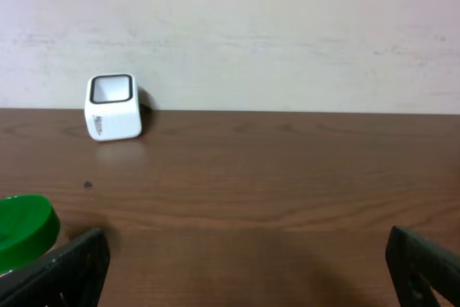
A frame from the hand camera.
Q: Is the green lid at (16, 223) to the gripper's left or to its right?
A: Left
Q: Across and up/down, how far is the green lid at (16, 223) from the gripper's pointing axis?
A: 0.175m to the left and 0.065m down
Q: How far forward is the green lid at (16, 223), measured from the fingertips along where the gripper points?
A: 0.095m
